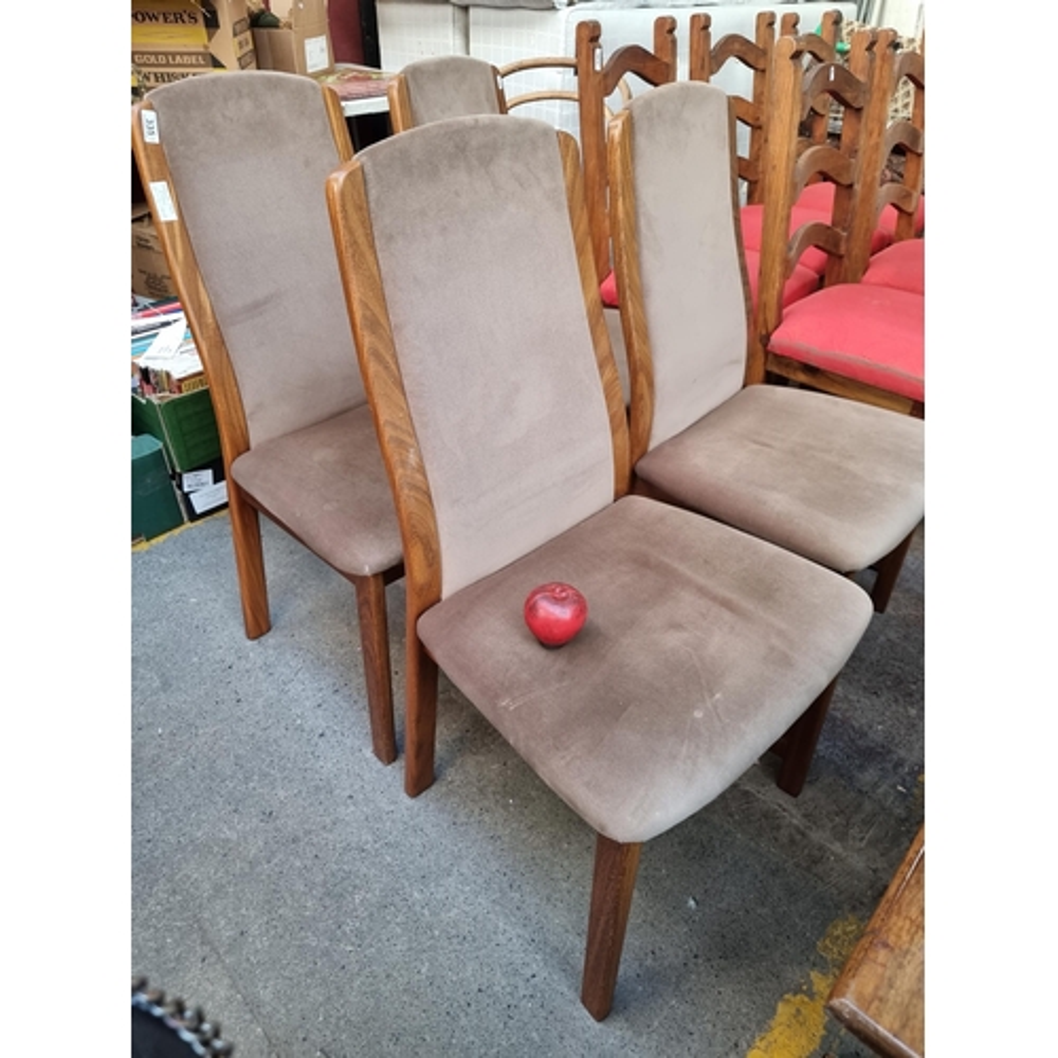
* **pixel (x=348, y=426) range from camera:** 1.62 meters
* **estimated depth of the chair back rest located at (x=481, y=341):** 1.25 meters
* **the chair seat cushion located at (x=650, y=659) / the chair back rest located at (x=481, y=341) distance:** 0.41 meters
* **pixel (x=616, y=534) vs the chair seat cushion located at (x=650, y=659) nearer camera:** the chair seat cushion located at (x=650, y=659)
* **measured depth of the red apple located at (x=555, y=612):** 1.19 meters
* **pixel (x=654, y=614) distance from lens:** 1.26 meters
